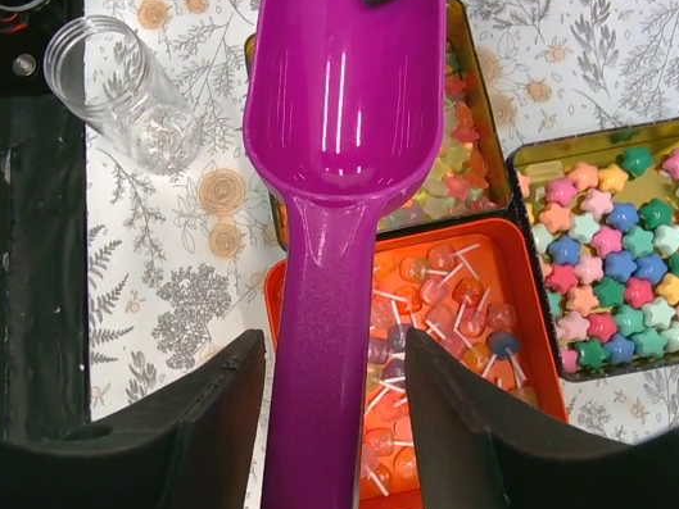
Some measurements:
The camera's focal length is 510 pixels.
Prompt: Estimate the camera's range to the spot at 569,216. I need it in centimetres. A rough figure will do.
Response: 39

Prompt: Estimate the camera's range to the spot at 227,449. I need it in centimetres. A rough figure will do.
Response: 10

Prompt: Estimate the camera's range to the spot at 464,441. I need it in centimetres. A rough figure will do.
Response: 8

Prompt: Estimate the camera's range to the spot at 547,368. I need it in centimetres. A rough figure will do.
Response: 34

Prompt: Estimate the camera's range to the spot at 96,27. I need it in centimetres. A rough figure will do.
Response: 32

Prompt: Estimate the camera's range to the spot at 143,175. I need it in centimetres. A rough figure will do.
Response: 42

